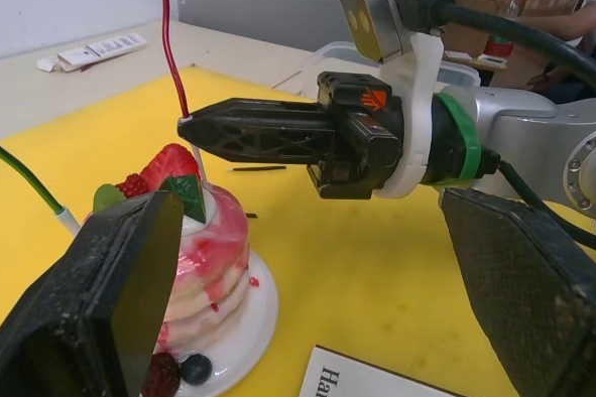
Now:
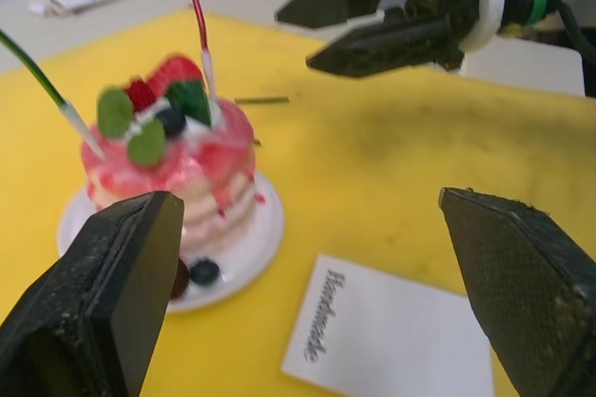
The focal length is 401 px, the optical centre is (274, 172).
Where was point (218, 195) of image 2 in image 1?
[211, 291]
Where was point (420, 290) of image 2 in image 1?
[417, 388]
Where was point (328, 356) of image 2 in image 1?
out of view
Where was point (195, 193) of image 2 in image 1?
[188, 291]
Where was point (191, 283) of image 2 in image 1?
[182, 383]
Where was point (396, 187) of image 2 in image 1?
[394, 266]
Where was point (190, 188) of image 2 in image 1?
[183, 286]
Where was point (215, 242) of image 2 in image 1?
[208, 336]
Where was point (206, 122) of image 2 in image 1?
[200, 220]
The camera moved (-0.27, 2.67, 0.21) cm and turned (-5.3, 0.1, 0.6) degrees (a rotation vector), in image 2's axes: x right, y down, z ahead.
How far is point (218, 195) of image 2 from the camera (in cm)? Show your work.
In image 1: (211, 291)
Lens distortion: small
Without the rotation = (211, 291) rotated by (5.3, -0.1, -0.6) degrees = (213, 252)
Disparity in y = 252 − 195 = 57 px
Pixels from centre = 252 − 172 = 80 px
Depth = (focal length × move down − pixels from centre × move ahead) ÷ disparity = (401 × 2.67 − 80 × 0.21) ÷ 57 = (1070.67 − 16.8) ÷ 57 = 1053.87 ÷ 57 = 18.5 cm
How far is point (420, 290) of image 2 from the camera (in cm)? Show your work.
In image 1: (417, 388)
Lens distortion: small
Without the rotation = (417, 388) rotated by (5.3, -0.1, -0.6) degrees = (412, 341)
Disparity in y = 341 − 290 = 51 px
Pixels from centre = 341 − 172 = 169 px
Depth = (focal length × move down − pixels from centre × move ahead) ÷ disparity = (401 × 2.67 − 169 × 0.21) ÷ 51 = (1070.67 − 35.49) ÷ 51 = 1035.18 ÷ 51 = 20.3 cm
